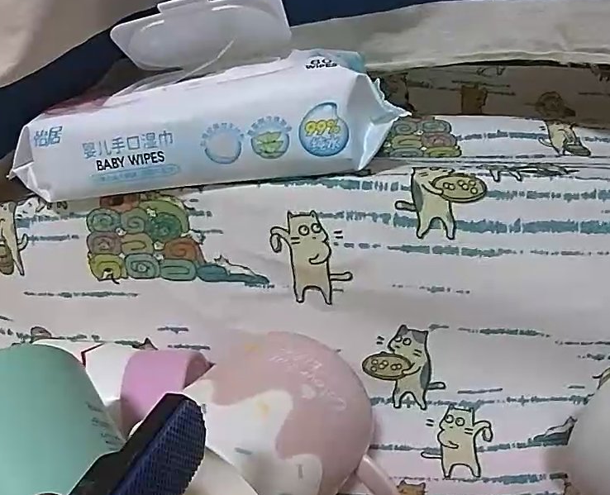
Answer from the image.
Q: Which object, the point at [282, 471] or the point at [155, 216], has more distance to the camera?
A: point at [155, 216]
Q: What distance separates the point at [43, 386] from the camera? Use centimeters. Digits only.
A: 16.6
Q: The point at [26, 328] or the point at [507, 267], which one's closer?
A: point at [507, 267]
Q: Please report the distance between the lens and the point at [218, 245]. Use centimeters. Digits only.
A: 27.3
Q: Estimate how far from the lens the point at [59, 340] is. Use centimeters. Digits only.
A: 30.2
